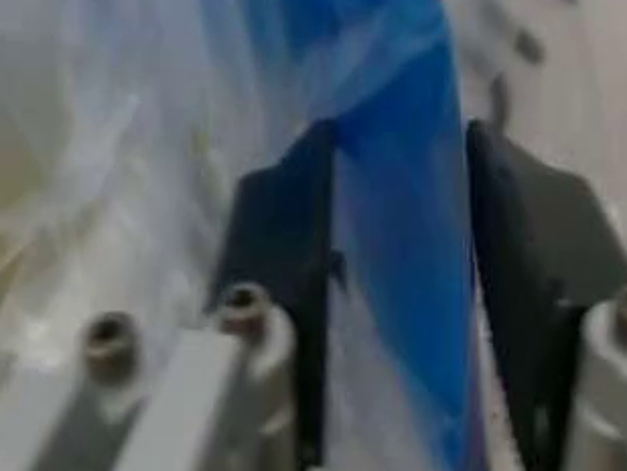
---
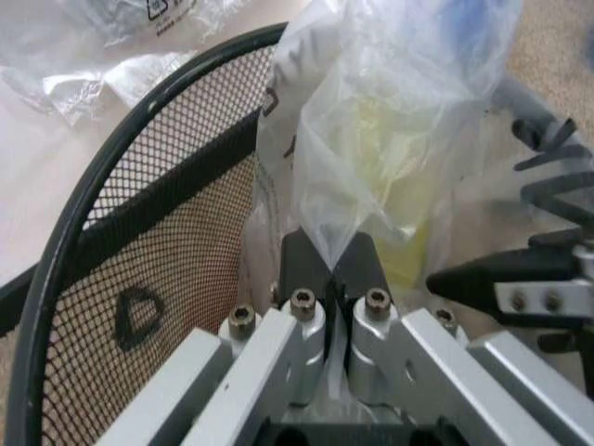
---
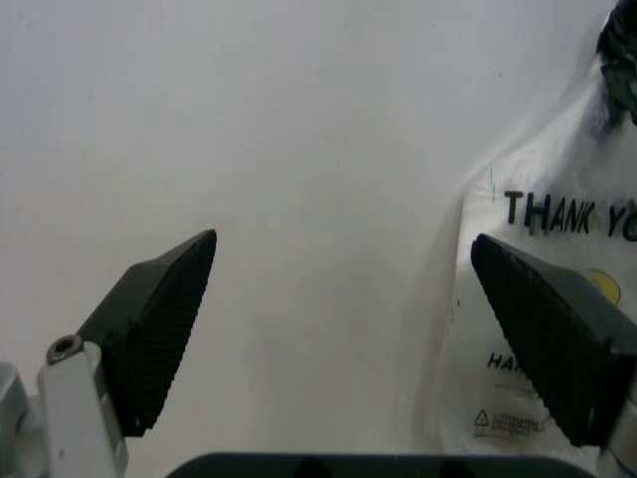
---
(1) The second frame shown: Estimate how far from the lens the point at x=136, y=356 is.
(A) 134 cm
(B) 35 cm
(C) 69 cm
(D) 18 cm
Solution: B
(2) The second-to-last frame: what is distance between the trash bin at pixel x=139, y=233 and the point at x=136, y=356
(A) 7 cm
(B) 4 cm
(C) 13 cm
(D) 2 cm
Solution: C
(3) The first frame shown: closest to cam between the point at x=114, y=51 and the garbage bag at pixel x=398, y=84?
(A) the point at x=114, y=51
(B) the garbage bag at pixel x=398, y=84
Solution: B
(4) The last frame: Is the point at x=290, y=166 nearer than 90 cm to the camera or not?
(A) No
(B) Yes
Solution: B
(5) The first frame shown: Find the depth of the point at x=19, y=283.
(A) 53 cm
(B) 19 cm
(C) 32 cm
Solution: B
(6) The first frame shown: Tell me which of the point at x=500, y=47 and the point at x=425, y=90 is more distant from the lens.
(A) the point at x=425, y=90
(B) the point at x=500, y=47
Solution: B
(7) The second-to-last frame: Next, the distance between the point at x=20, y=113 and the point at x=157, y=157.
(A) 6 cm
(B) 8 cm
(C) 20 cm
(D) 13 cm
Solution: D
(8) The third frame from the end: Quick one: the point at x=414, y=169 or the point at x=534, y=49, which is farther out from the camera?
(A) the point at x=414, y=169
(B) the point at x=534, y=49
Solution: B
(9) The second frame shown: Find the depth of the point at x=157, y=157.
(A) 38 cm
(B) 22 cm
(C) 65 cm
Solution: A
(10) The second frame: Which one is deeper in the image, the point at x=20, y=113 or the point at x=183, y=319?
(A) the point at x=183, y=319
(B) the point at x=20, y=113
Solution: A
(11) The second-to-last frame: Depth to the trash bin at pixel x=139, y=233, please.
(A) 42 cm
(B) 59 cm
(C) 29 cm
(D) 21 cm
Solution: A
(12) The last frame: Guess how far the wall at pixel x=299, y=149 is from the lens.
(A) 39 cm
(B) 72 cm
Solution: A
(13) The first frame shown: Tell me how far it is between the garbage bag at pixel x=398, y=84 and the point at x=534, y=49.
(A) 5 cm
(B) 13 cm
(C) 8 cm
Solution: B
